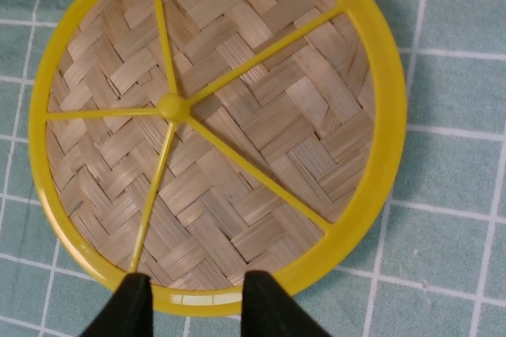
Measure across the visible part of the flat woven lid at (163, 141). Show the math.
Real size ≈ 22.1 cm
Opposite edges: (30, 141), (404, 141)
Apparent size = 404 - 30 = 374 px
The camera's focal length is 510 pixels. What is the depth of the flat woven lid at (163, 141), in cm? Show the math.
Depth = focal length * real size / apparent size = 510 * 22.1 / 374 = 30.1 cm
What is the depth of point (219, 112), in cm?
27.1
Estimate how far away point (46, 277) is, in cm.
33.6
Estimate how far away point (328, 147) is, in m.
0.259
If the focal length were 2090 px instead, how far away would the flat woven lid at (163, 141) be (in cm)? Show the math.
Depth = focal length * real size / apparent size = 2090 * 22.1 / 374 = 123.5 cm
